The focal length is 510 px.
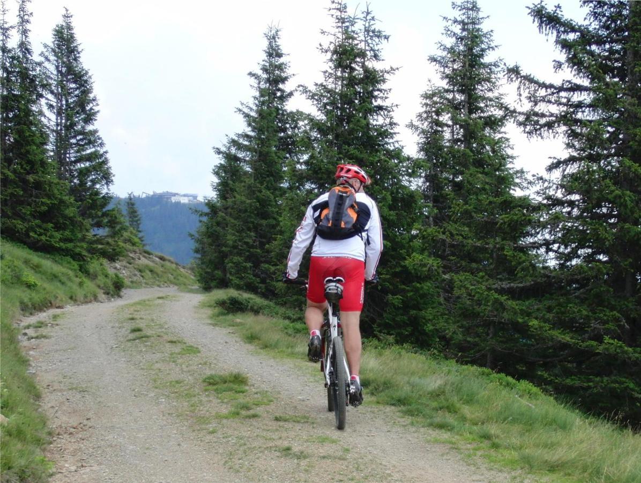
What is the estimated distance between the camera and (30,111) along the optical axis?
20922mm

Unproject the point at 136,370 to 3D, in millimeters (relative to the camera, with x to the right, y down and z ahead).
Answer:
(-2619, 1833, 7270)

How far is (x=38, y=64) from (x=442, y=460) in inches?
1089

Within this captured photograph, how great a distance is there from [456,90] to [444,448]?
20.2m

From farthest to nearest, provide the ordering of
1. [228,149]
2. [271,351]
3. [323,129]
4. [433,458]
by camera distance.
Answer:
1. [228,149]
2. [323,129]
3. [271,351]
4. [433,458]

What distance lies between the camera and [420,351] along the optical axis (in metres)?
11.1

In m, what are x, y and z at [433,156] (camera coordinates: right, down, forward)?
(4.94, -3.68, 22.27)

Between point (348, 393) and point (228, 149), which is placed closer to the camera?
point (348, 393)

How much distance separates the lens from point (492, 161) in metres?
14.6

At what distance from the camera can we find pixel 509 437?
4.43 meters

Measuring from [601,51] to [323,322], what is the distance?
11354 mm

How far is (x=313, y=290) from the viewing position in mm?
4621

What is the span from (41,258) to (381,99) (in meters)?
14.4

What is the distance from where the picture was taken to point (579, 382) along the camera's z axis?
10312 millimetres

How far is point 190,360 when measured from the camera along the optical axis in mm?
7805

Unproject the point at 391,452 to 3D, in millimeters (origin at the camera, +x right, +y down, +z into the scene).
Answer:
(574, 1705, 4133)

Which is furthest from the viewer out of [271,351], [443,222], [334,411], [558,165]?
[443,222]

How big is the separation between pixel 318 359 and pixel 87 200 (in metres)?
27.8

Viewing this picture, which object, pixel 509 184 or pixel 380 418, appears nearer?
pixel 380 418

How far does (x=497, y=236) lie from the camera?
1345 centimetres

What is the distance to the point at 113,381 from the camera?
6672mm

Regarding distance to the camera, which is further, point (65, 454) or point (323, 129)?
point (323, 129)

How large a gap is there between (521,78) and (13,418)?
12593 millimetres
